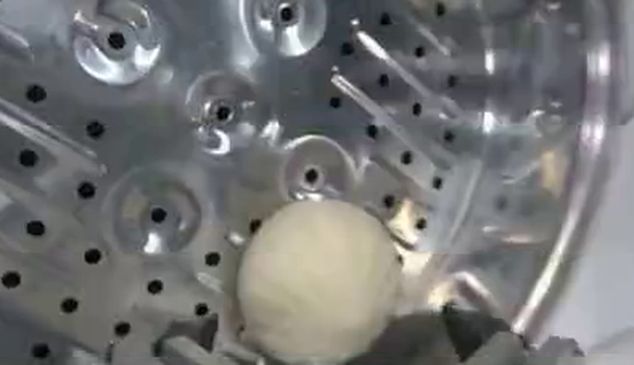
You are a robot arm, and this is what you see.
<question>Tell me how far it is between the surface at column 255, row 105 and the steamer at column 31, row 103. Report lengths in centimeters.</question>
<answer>8.8cm</answer>
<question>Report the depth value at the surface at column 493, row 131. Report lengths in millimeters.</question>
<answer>264mm</answer>
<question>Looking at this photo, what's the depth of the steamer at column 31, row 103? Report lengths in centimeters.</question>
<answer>19.6cm</answer>
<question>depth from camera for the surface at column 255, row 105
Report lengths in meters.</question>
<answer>0.229m</answer>
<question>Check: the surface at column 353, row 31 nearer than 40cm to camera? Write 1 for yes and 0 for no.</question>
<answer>1</answer>
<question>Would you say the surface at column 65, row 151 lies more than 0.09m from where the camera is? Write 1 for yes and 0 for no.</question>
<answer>1</answer>
